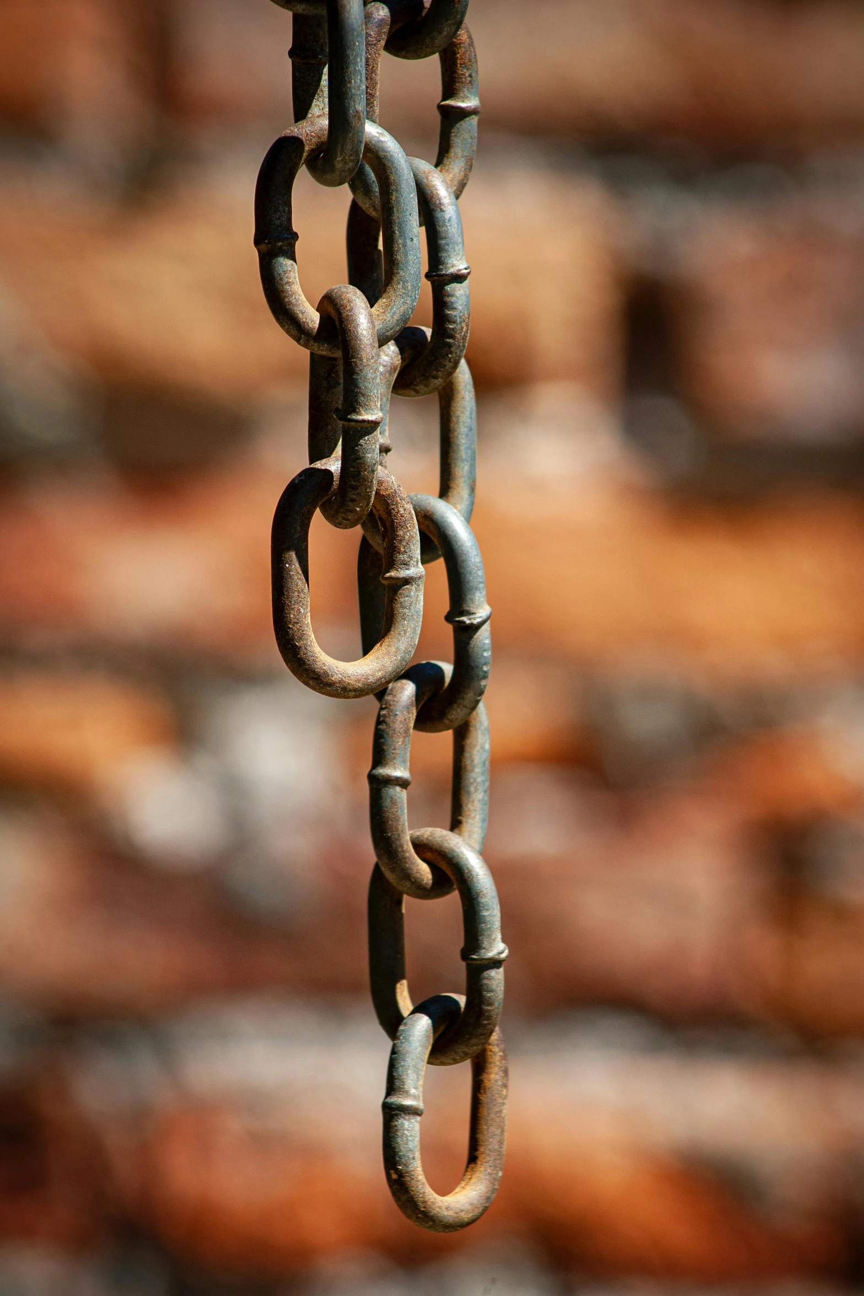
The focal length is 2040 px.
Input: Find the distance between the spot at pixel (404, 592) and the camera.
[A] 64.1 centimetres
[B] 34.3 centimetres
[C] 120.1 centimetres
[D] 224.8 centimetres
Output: [B] 34.3 centimetres
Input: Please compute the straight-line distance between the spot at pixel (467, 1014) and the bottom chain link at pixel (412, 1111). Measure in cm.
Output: 2.2 centimetres
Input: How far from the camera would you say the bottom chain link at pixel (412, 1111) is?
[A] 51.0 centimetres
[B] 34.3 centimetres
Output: [B] 34.3 centimetres
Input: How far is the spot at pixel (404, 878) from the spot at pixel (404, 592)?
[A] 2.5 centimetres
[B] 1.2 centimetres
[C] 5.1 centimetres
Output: [C] 5.1 centimetres
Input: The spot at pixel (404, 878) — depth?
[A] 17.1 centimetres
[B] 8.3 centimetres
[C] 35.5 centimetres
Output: [C] 35.5 centimetres
